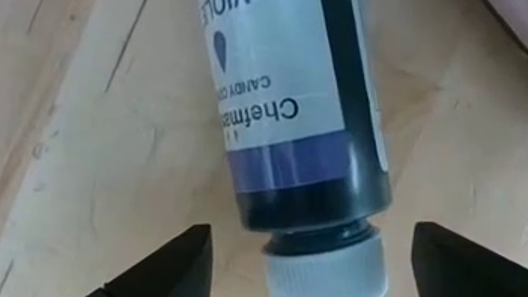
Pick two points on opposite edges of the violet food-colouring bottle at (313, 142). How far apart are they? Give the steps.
Actual span ≈ 3.1 cm
Edges: (228, 156), (381, 131)
Span in the image = √((381 - 228)² + (156 - 131)²) = 155 px
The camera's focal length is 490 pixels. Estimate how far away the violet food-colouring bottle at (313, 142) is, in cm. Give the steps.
Depth = focal length · actual span / span in the image = 490 · 3.1 / 155 = 9.8 cm
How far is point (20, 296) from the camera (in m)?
0.126
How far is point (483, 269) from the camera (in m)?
0.081
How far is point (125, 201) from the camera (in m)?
0.126
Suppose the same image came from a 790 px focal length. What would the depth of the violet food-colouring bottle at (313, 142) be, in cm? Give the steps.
Depth = focal length · actual span / span in the image = 790 · 3.1 / 155 = 15.8 cm
